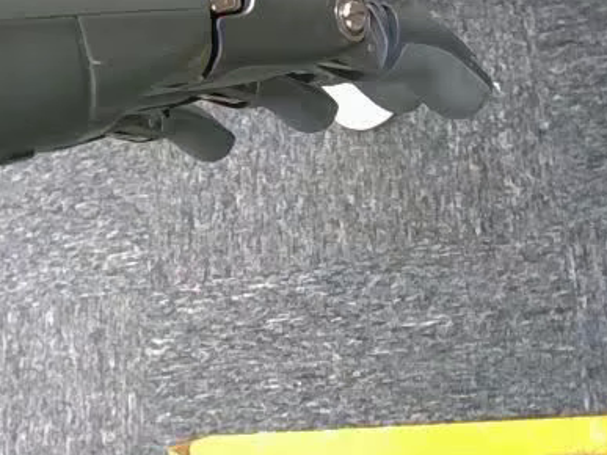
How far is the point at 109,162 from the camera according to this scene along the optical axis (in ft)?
3.051

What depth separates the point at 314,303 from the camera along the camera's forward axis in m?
0.731

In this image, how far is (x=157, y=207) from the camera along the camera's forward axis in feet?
2.853

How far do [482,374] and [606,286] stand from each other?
137mm

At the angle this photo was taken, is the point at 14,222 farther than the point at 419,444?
Yes

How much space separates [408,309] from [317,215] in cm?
15.4

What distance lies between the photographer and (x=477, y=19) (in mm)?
755

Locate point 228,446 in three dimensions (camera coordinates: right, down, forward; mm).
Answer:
(-83, 239, 725)

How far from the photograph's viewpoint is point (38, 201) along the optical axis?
0.970m

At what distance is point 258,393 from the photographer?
72.9cm

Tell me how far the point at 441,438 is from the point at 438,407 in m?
0.029

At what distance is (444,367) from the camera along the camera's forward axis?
0.650 m

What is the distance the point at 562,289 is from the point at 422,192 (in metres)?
0.173

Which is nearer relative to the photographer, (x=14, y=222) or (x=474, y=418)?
(x=474, y=418)

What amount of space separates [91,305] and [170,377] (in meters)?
0.163

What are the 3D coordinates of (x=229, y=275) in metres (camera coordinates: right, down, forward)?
(-0.087, 0.057, 0.791)

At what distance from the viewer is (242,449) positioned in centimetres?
71.6

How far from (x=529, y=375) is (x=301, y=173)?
1.103 feet

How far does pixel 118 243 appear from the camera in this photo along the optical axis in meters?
0.880

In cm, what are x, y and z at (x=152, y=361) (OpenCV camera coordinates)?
(-18.1, 16.1, 80.3)
